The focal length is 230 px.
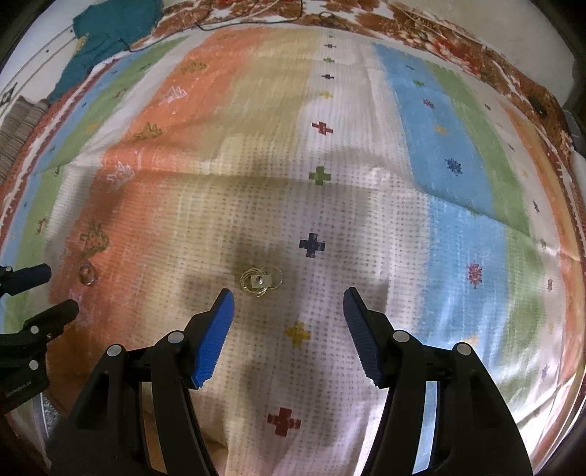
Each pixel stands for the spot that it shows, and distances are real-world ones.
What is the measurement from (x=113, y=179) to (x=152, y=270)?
0.377 feet

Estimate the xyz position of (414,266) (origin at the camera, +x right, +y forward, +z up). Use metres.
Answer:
(0.084, 0.139, -0.019)

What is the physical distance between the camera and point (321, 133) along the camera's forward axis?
0.592 feet

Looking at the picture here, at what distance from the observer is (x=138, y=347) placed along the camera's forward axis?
0.12 metres

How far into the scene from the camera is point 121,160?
0.17m

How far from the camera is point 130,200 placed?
158mm

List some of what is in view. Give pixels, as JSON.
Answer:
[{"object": "gold hoop earrings", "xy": [261, 281]}]

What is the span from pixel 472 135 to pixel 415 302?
0.25 m

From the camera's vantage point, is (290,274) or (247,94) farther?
(247,94)

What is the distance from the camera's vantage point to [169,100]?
0.21 m

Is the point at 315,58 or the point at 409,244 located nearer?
the point at 409,244

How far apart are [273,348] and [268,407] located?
0.04 metres

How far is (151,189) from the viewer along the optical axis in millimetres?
162

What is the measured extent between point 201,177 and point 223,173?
0.060 feet

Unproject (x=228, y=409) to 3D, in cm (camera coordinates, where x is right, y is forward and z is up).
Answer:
(-4.0, 10.9, -10.8)

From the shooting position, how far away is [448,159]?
183mm

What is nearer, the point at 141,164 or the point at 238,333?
the point at 238,333

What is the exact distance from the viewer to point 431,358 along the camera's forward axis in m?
0.06
